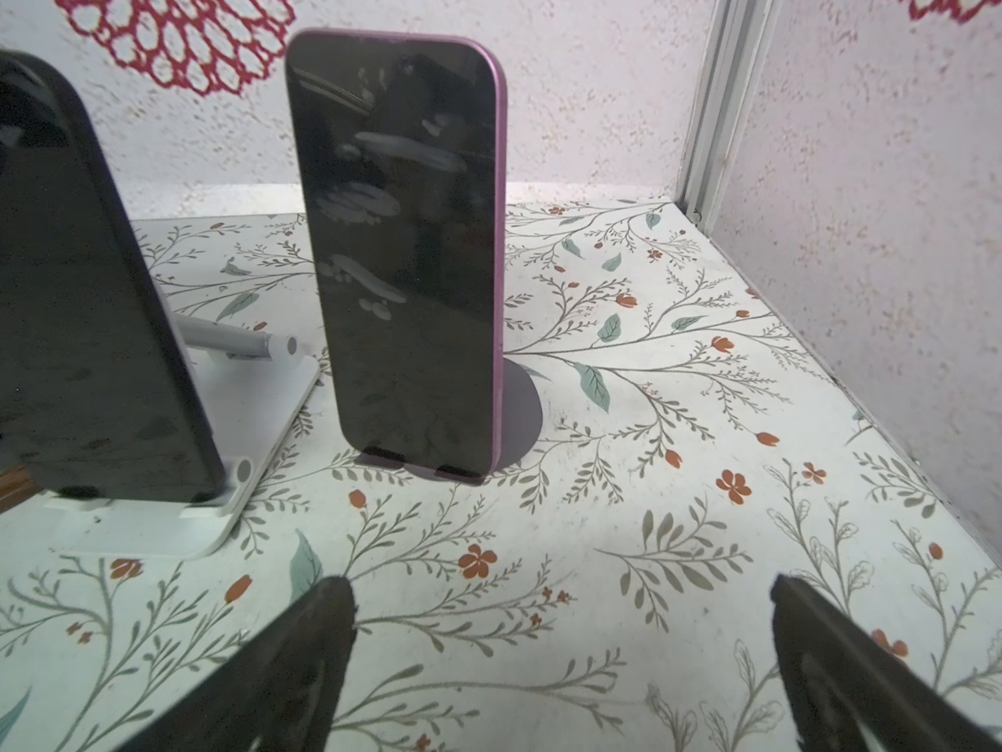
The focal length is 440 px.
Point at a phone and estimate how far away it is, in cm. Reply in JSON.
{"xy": [397, 100], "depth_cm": 13.1}
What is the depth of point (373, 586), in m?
0.176
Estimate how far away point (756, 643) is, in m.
0.169
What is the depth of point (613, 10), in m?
0.394
